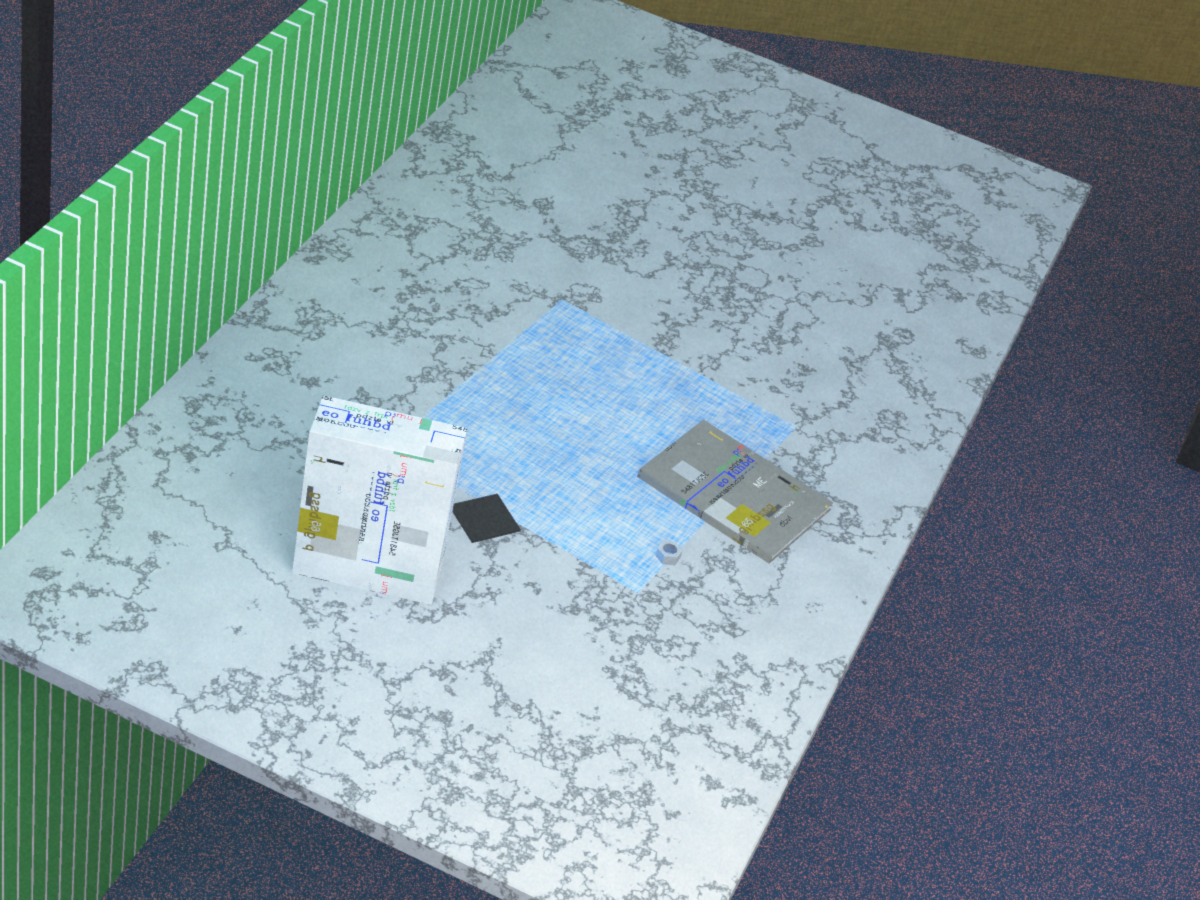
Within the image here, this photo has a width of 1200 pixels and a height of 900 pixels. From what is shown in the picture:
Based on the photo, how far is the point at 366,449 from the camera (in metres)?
2.39

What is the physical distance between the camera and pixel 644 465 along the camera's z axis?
274.2cm

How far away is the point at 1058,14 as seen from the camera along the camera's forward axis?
531.3cm

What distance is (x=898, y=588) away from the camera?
4.01m

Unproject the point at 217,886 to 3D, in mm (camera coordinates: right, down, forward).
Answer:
(-551, 628, 3308)

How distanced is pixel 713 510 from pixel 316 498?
0.51m

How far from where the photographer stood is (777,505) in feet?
8.96

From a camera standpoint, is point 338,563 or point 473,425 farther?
point 473,425

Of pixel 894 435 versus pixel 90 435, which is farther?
pixel 894 435

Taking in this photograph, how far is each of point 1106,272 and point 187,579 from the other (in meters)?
2.83

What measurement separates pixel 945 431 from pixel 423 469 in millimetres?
804

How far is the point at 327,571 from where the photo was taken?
2519 mm

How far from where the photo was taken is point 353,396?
9.058 ft

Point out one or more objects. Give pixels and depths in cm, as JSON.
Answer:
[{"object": "tile", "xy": [485, 518], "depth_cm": 264.1}, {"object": "box", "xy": [377, 499], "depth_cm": 243.7}]

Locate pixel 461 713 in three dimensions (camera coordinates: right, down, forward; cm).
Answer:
(-14.6, 27.8, 242.3)

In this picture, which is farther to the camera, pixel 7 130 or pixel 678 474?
pixel 7 130

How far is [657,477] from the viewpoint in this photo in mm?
2730

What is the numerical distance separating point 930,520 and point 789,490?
1.46m
